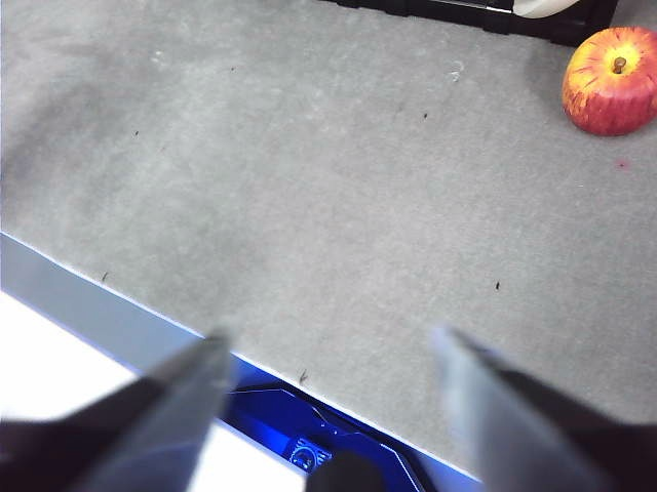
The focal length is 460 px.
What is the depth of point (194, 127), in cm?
49.1
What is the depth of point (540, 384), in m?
0.096
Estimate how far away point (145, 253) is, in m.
0.445
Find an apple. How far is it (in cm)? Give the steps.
Position in the image: (612, 79)
Edge pixels: (609, 28), (609, 135)
Apparent size = 135 − 28 = 107 px
Physical size ≈ 7.9 cm
Distance = focal length × physical size / apparent size = 460 × 7.9 / 107 = 34.0 cm
